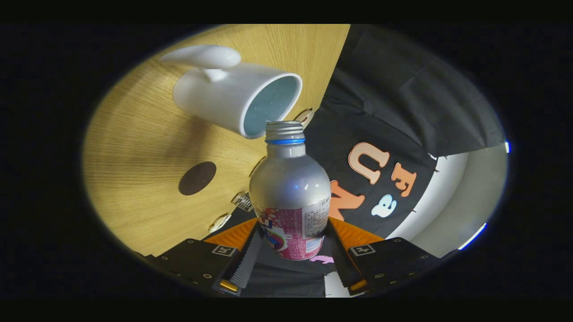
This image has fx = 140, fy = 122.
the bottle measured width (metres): 0.062
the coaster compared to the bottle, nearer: bottle
